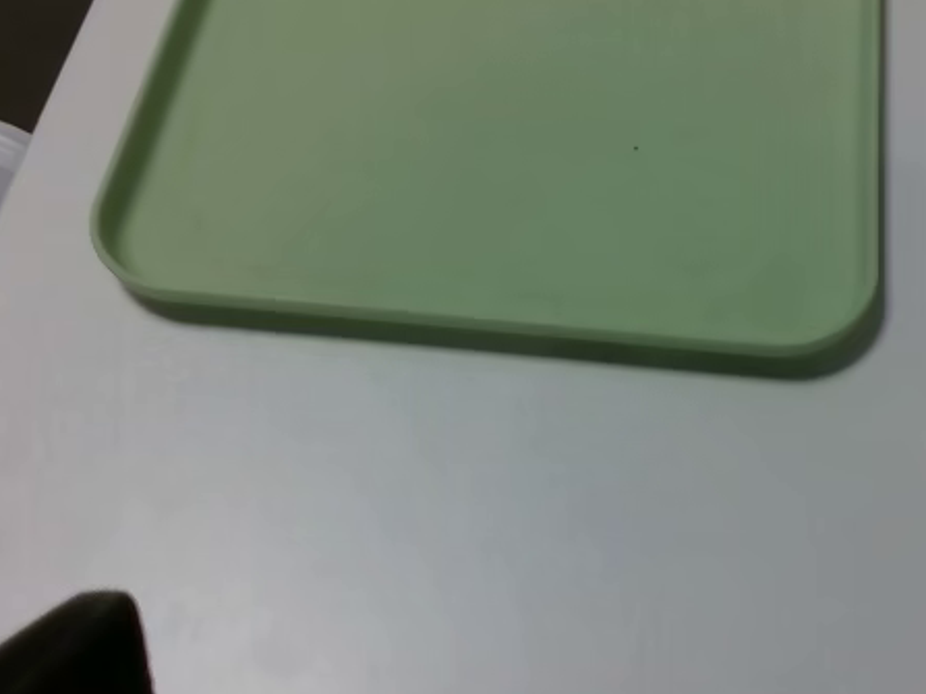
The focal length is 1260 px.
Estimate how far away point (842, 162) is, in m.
0.45
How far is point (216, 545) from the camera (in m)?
0.38
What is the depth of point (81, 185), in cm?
44.8
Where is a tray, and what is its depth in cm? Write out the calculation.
Location: (525, 85)
Opposite edges: (138, 112), (884, 116)
Apparent size = sqrt((884 - 138)**2 + (116 - 112)**2) = 746 px
Real size ~ 26.9 cm
Depth = focal length * real size / apparent size = 1260 * 26.9 / 746 = 45.4 cm
